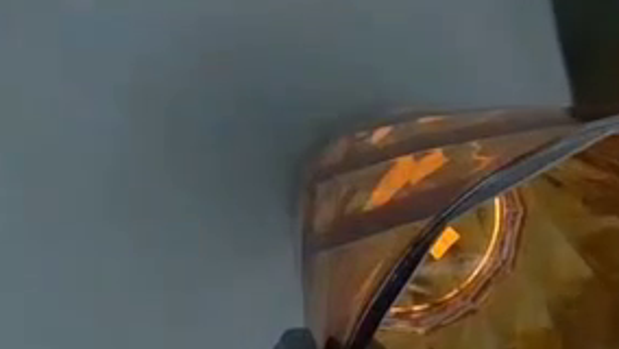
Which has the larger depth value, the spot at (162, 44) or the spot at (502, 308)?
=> The spot at (162, 44)
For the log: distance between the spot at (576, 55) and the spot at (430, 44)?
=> ~42 millimeters
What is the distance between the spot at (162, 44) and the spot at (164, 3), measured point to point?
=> ~11 millimeters
